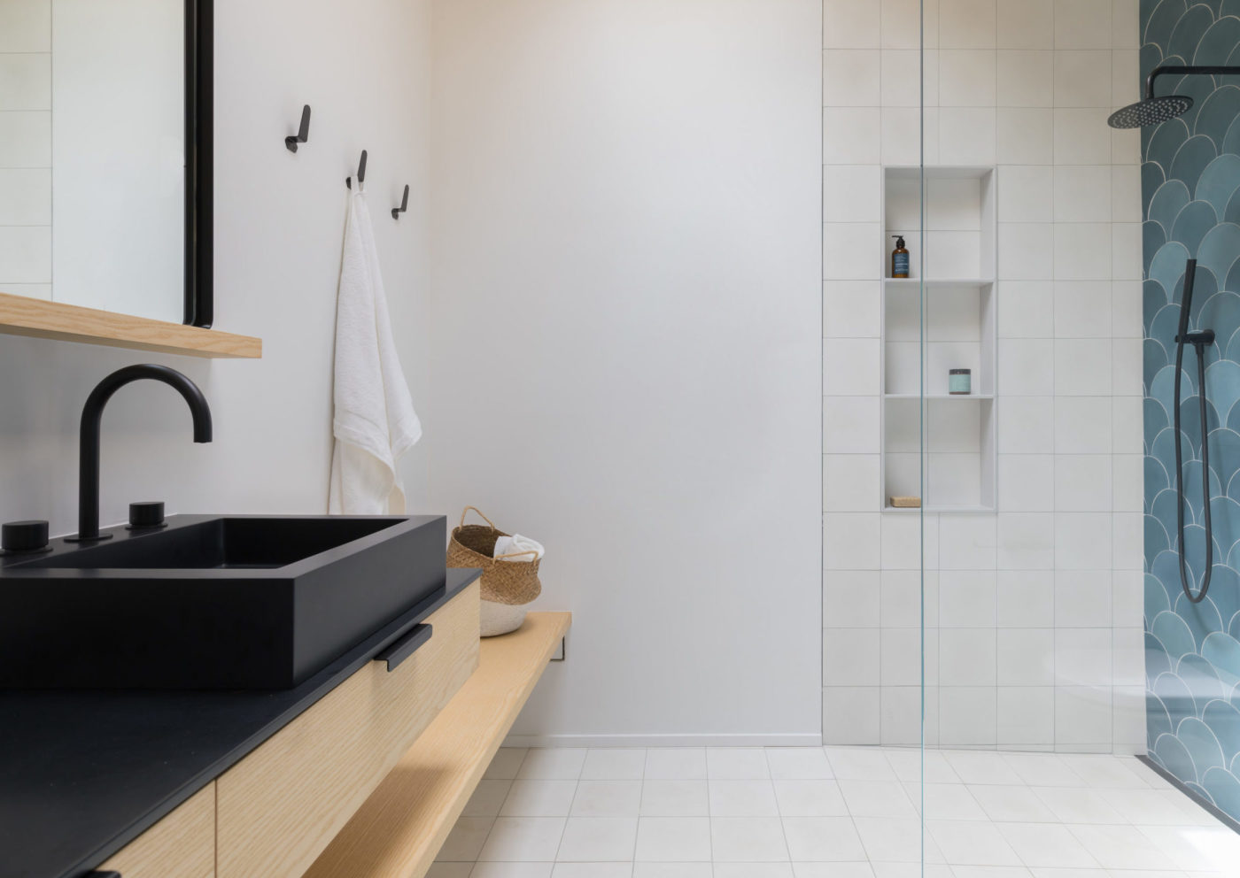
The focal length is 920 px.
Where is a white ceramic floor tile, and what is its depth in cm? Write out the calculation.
Position in the image: (1078, 805)
Endpoints: (1034, 793), (1127, 821)
Apparent size = sqrt((1127 - 1034)**2 + (821 - 793)**2) = 97 px
True size ~ 25.6 cm
Distance = focal length * true size / apparent size = 920 * 25.6 / 97 = 242.8 cm
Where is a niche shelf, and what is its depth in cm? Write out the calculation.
Position in the image: (939, 337)
Endpoints: (939, 166), (939, 511)
Apparent size = 511 - 166 = 345 px
True size ~ 97.7 cm
Distance = focal length * true size / apparent size = 920 * 97.7 / 345 = 260.5 cm
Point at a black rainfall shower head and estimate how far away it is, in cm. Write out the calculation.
Position in the image: (1150, 111)
Endpoints: (1106, 123), (1192, 102)
Apparent size = sqrt((1192 - 1106)**2 + (123 - 102)**2) = 89 px
True size ~ 21.6 cm
Distance = focal length * true size / apparent size = 920 * 21.6 / 89 = 223.3 cm
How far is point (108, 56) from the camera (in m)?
1.961
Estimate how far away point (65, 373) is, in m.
1.899
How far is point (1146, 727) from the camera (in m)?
2.315
